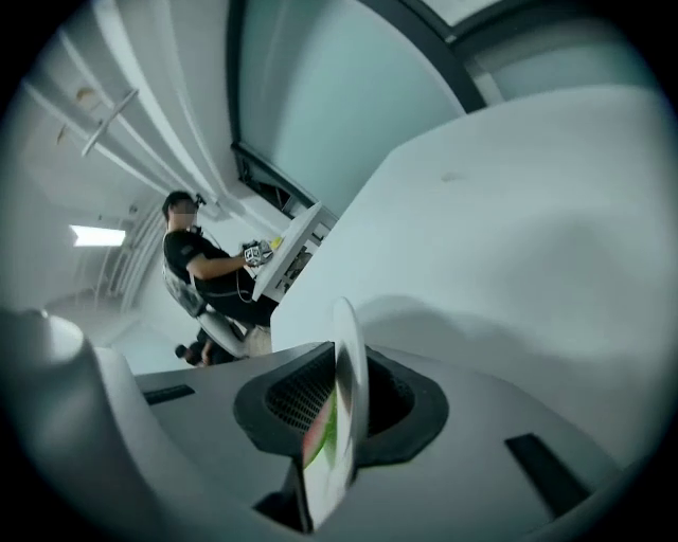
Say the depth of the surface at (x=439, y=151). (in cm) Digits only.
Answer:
21.0
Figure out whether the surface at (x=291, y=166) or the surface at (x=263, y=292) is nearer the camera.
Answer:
surface at (x=263, y=292)
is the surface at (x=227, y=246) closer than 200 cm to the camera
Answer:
no
